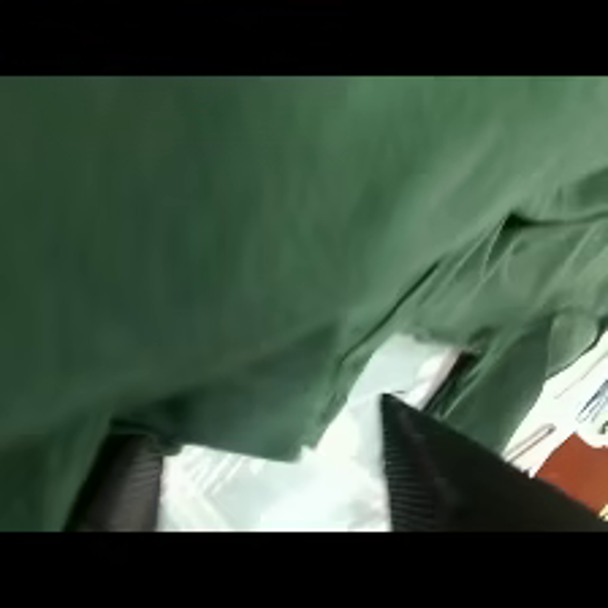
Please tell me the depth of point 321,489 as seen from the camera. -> roughly 32.1 centimeters
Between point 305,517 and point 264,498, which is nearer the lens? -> point 264,498
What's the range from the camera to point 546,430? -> roughly 68.5 centimeters
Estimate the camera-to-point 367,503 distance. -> roughly 38.2 centimeters
